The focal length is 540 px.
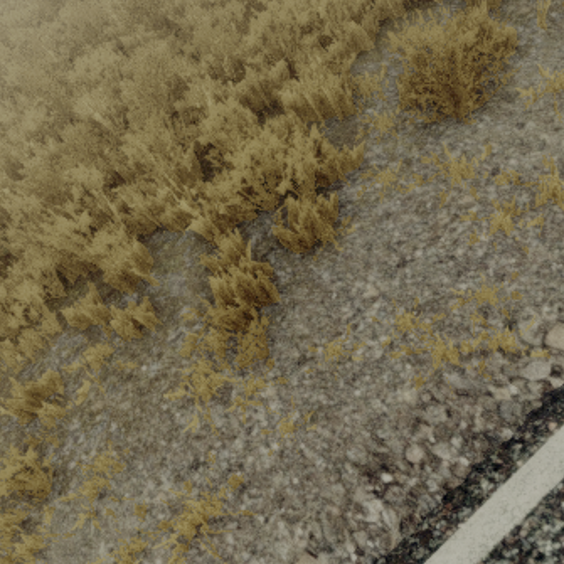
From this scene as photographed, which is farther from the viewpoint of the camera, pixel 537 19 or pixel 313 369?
pixel 537 19

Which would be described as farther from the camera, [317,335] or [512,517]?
[317,335]

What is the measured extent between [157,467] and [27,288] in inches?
77.8

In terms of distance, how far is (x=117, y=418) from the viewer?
3.92 m

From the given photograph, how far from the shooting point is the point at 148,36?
7392 millimetres

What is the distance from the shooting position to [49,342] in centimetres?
453

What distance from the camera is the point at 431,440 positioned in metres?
3.07

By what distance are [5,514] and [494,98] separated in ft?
16.2

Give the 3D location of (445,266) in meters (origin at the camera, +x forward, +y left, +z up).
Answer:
(3.75, -1.11, 0.09)

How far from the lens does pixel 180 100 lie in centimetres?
656

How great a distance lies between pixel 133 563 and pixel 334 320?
2006 mm

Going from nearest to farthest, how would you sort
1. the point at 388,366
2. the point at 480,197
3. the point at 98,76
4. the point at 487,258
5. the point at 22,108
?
1. the point at 388,366
2. the point at 487,258
3. the point at 480,197
4. the point at 98,76
5. the point at 22,108

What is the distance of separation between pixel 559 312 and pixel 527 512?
4.09 feet

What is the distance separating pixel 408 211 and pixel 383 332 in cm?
106

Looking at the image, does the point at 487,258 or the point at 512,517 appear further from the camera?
the point at 487,258

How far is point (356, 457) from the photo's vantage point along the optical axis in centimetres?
317

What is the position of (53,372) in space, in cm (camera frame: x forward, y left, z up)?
(420, 184, -74)

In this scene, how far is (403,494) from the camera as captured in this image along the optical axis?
2.93 m

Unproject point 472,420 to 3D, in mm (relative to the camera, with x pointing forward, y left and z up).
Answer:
(3049, -1072, -793)

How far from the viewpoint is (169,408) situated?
3818mm

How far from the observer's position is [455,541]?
2.60 meters

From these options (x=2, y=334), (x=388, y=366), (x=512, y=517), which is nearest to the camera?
(x=512, y=517)

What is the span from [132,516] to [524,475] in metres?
2.39
